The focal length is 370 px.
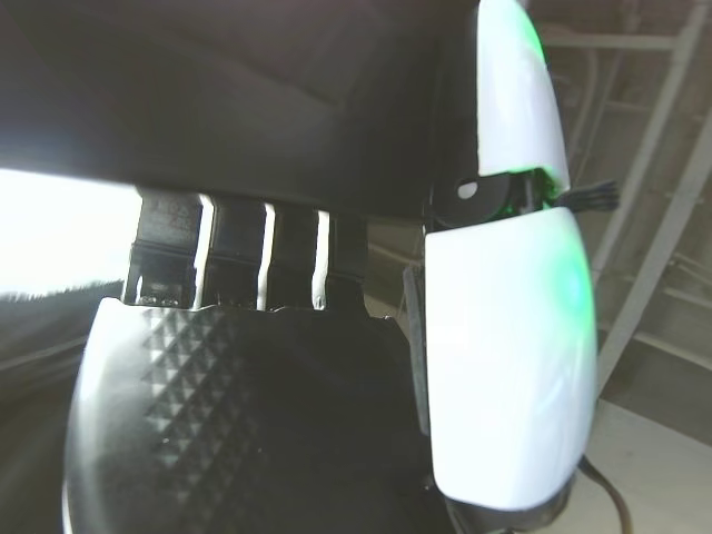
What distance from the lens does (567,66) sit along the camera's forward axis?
1769mm

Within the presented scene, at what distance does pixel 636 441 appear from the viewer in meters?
2.33

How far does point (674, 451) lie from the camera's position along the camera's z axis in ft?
7.34

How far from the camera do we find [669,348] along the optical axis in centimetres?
214.4

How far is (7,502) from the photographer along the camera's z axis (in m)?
0.42
